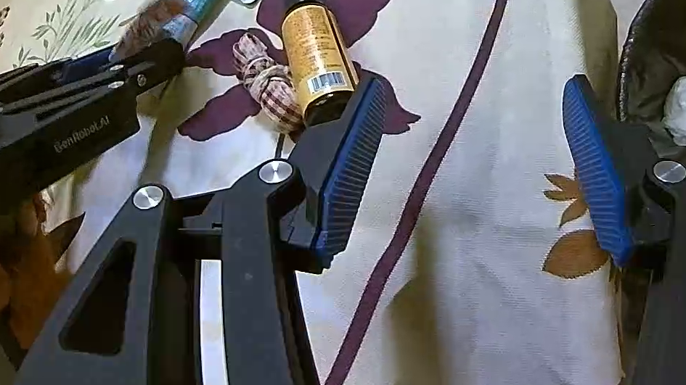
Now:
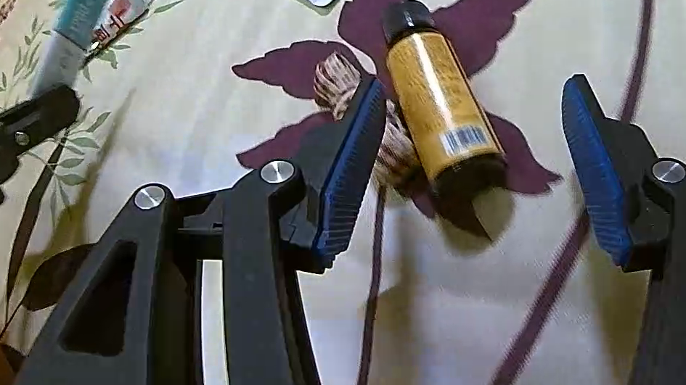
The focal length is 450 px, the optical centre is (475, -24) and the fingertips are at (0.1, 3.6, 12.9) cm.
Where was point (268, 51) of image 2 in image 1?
[203, 42]
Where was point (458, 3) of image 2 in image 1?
out of view
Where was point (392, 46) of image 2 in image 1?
[284, 19]
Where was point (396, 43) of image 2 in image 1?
[287, 16]
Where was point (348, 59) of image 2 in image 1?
[260, 39]
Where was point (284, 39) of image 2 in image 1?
[216, 32]
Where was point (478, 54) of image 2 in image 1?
[361, 23]
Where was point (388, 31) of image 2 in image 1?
[285, 9]
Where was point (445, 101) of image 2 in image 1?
[317, 56]
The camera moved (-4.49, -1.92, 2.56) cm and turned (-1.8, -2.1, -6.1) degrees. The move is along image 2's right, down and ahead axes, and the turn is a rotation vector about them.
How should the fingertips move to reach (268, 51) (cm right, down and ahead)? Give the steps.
In image 1: (203, 42)
Lens distortion: large, but it has little effect on this depth
Without the rotation = (203, 42) rotated by (1.8, 2.1, 6.1) degrees = (221, -1)
Parallax in y = -1 - 51 = -52 px
Pixels from centre = -1 - (-24) = 23 px
Depth = (focal length * move down - pixels from centre * move ahead) / parallax = (450 * (-1.92) - 23 * 2.56) / (-52) = (-864 - 58.88) / (-52) = -922.88 / (-52) = 17.7 cm
Right of the camera ≈ -8.8 cm
Down from the camera ≈ 3.2 cm
Offset = (right, down, depth) - fingertips = (-8.8, 3.2, 17.7) - (0.1, 3.6, 12.9) = (-8.9, -0.4, 4.8) cm
Between the fingers? no
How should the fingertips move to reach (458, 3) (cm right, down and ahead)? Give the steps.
In image 1: out of view, so can't triangulate
Depth by eye ≈ 18.3 cm
Right of the camera = (x - centre x) * depth / focal length = (458 - 475) * 18.3 / 450 = -0.7 cm
Down from the camera = (y - centre y) * depth / focal length = (3 - (-24)) * 18.3 / 450 = 1.1 cm
Offset = (right, down, depth) - fingertips = (-0.7, 1.1, 18.3) - (0.1, 3.6, 12.9) = (-0.8, -2.5, 5.4) cm
Between the fingers? no
